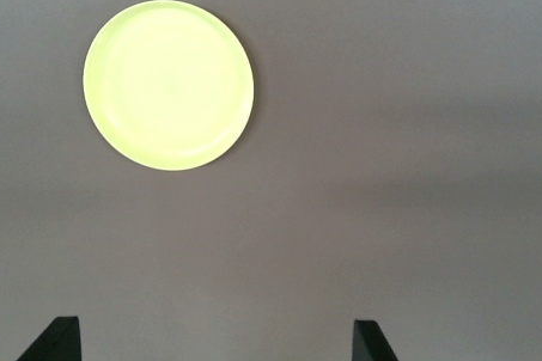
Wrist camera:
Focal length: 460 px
sideways + vertical offset from gripper axis to the yellow plate near x=168, y=71
(in meters)
The move is 0.08m left and 0.12m up.
How far is it, along the gripper's heading, from the fingertips to the yellow plate near x=168, y=71? (in meters)
That'd be 0.36m.
